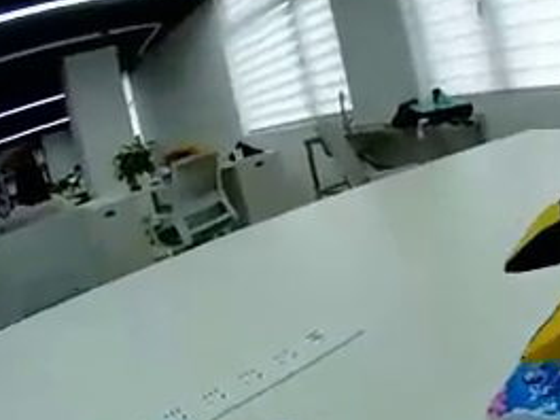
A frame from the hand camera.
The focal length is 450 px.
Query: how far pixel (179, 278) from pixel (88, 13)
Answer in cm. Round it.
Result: 509 centimeters.
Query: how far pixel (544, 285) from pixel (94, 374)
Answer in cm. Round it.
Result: 54 centimeters.
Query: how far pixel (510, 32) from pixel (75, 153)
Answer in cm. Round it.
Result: 554 centimeters.
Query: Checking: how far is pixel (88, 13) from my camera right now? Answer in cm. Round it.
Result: 469 centimeters.
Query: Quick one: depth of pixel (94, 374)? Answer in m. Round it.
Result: 0.50 meters.
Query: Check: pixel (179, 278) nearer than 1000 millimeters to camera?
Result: Yes.
